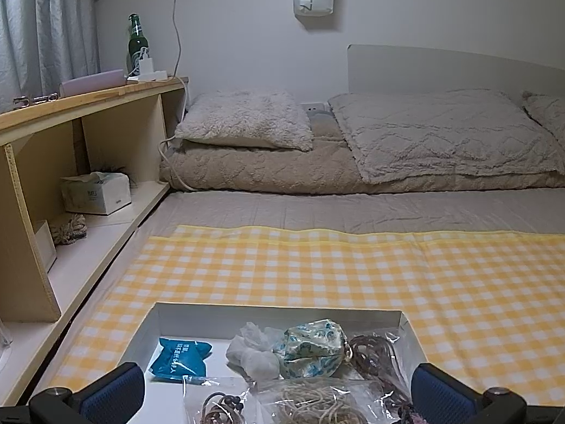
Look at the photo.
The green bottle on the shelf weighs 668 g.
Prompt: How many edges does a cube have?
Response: Twelve

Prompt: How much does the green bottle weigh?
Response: The green bottle weighs 668 g.

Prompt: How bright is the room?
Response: Rather dim

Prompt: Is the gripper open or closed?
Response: Open

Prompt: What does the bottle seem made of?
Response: Green glass

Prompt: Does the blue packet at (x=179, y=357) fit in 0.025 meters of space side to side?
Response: no

